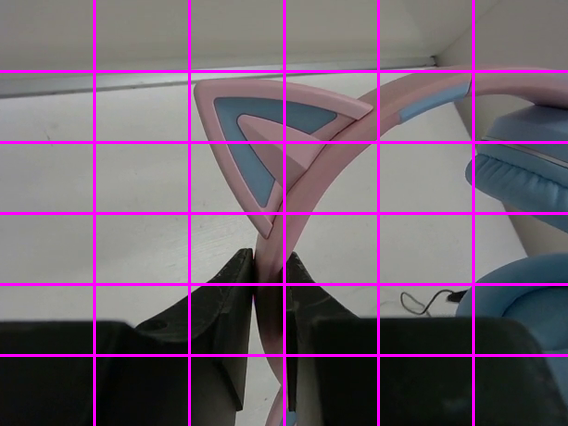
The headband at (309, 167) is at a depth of 11.7cm.
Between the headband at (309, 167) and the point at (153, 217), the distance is 42.6cm.
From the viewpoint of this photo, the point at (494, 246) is 74.8cm away.
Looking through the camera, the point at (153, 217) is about 49.9cm away.
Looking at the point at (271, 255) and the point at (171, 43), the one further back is the point at (171, 43).
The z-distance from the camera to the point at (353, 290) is 58.5cm.
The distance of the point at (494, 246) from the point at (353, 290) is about 37.0cm.
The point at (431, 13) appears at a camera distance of 69.3cm.
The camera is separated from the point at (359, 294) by 58.7cm.
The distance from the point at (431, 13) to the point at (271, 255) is 75.3cm.
